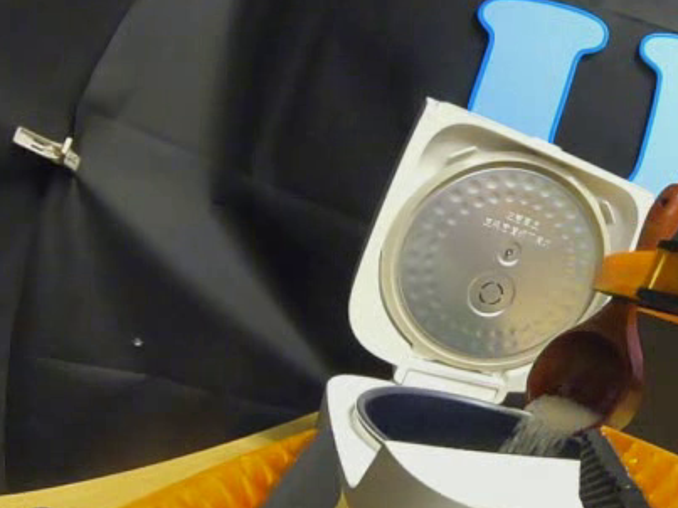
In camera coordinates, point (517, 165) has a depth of 42 centimetres.
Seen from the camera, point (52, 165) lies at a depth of 65 centimetres.
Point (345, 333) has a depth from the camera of 72 centimetres.
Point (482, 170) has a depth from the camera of 42 centimetres.
